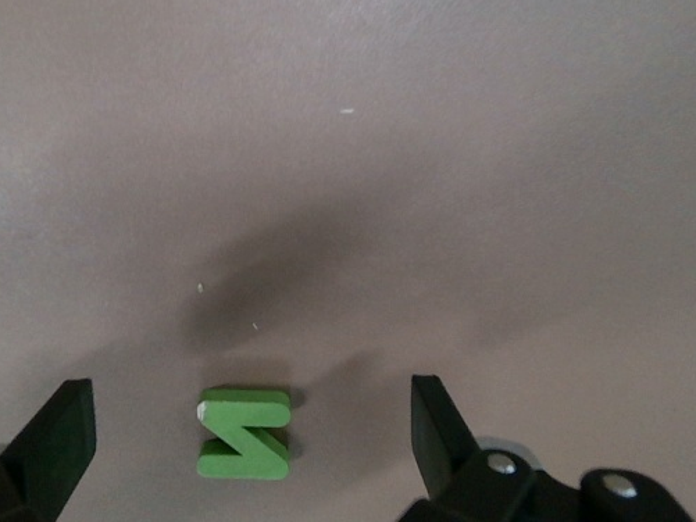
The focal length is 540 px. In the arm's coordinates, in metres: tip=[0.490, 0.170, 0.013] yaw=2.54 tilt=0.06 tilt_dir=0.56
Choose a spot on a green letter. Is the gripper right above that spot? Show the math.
Green letter: at (245, 432)
Spot straight below the gripper: (257, 357)
Gap right in the picture: about -0.004 m
Gap up in the picture: about -0.023 m
Picture right, in the arm's axes = (cos(yaw), sin(yaw)) = (cos(2.54), sin(2.54)) = (-0.824, 0.566)
Picture up, in the arm's axes = (-sin(yaw), cos(yaw)) = (-0.566, -0.824)
Move = gap right * picture right + gap up * picture up = -0.004 * (-0.824, 0.566) + (-0.023) * (-0.566, -0.824) = (0.016, 0.017) m
New position = tip + move = (0.490, 0.170) + (0.016, 0.017) = (0.506, 0.187) m
Distance to move = sqrt(0.016^2 + 0.017^2) = 0.023 m
Lined up (within 0.02 m)? 0.023 >= 0.02, so no
